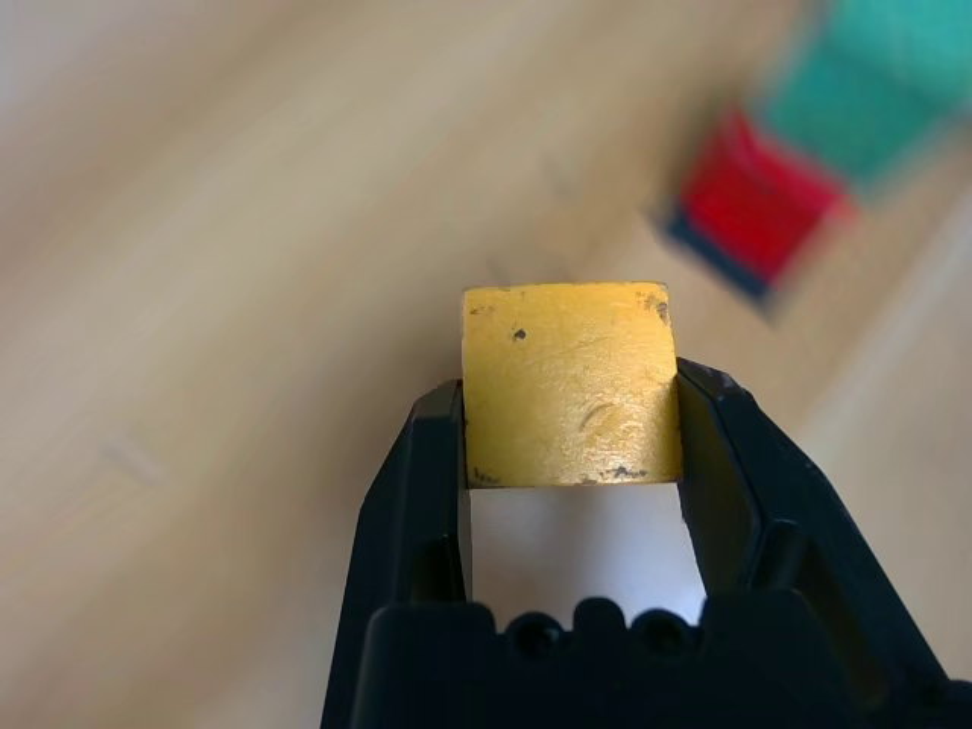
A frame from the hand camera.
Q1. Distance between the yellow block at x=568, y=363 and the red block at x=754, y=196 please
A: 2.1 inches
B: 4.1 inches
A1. B

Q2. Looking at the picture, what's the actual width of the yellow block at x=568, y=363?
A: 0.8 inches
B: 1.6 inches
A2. B

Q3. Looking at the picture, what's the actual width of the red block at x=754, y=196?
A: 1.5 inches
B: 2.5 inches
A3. A

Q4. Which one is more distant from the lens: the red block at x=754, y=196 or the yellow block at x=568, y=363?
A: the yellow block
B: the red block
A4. B

